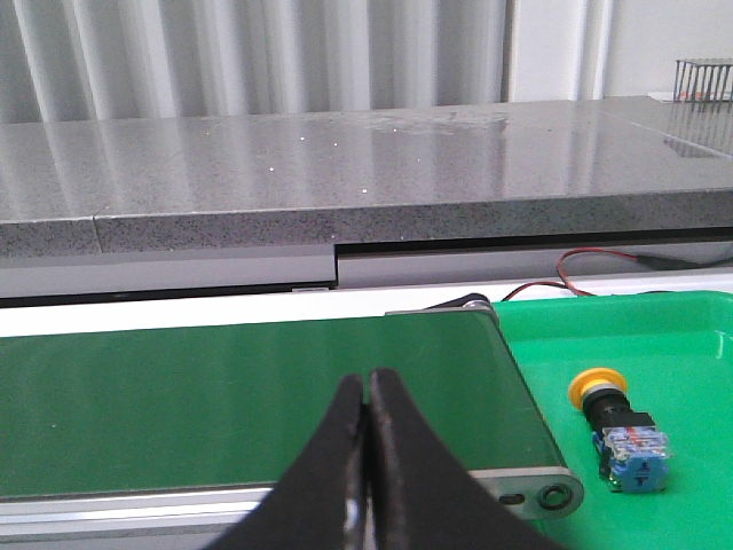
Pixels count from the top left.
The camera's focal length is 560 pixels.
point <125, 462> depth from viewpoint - 10.8 in
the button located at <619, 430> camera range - 13.0 in
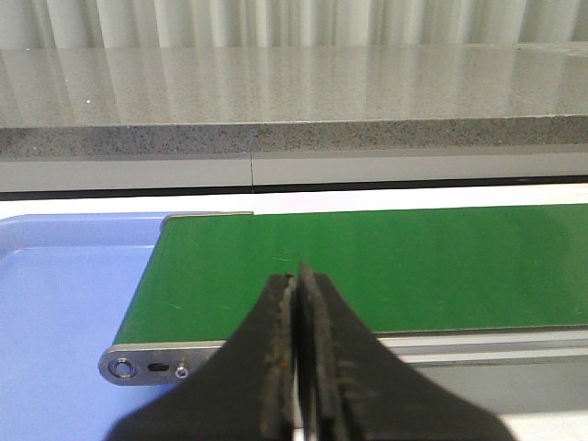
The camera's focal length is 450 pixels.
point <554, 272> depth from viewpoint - 12.4 in
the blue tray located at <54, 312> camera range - 15.0 in
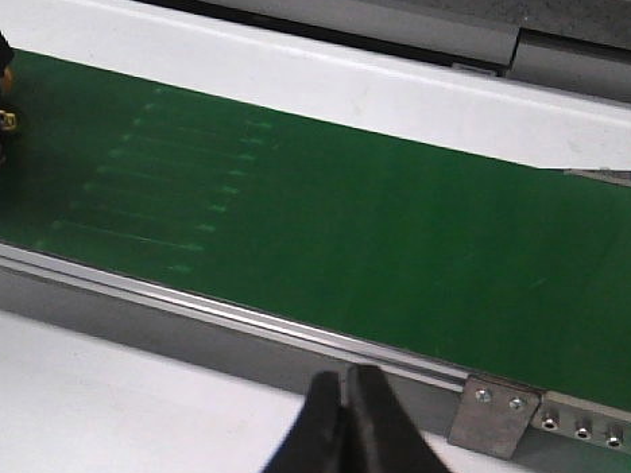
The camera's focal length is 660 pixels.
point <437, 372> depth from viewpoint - 11.9 in
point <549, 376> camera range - 11.7 in
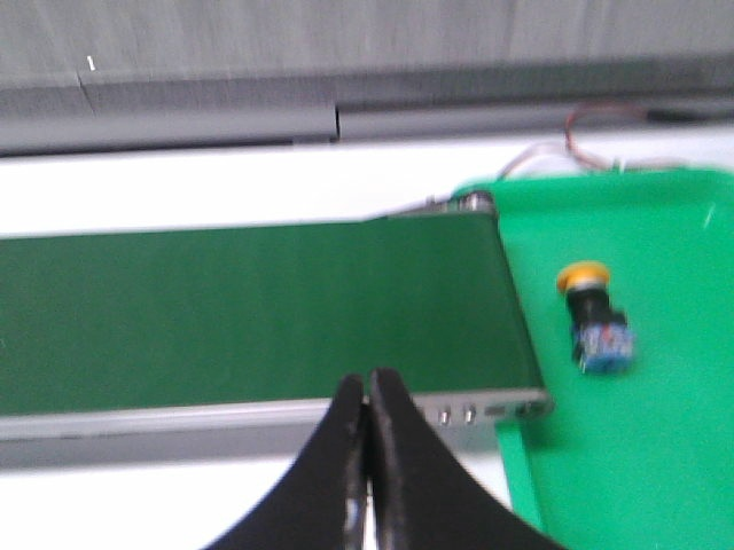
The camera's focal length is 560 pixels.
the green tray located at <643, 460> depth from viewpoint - 13.5 in
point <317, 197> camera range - 20.4 in
